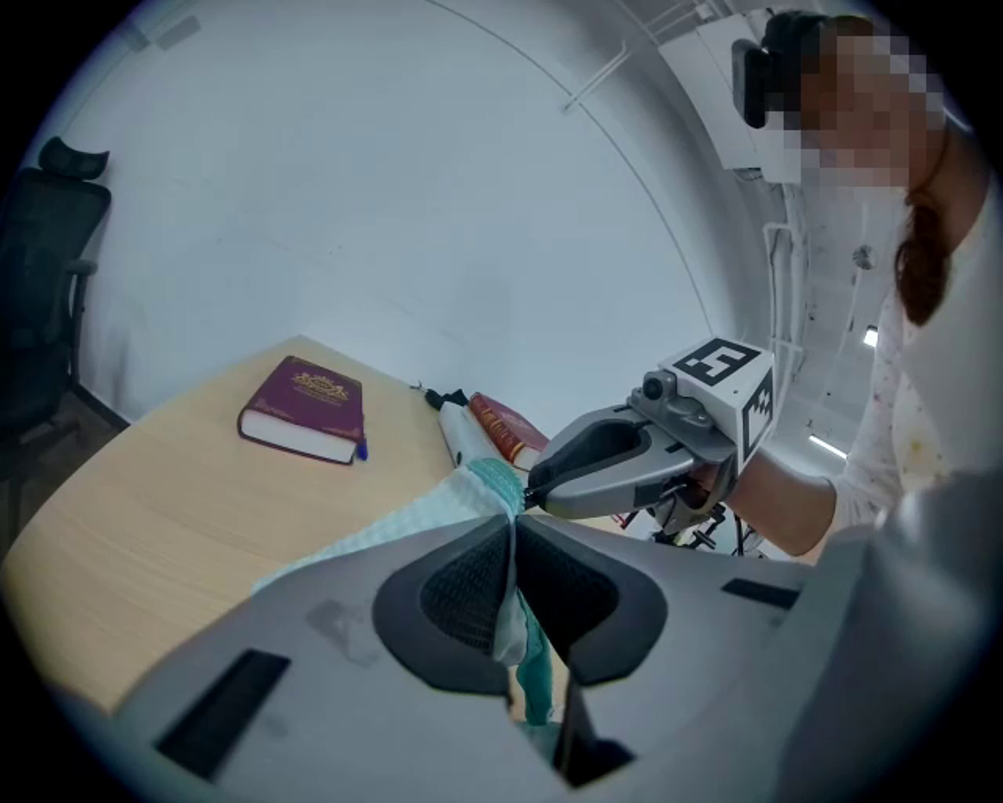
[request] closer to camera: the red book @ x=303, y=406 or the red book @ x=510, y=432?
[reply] the red book @ x=303, y=406
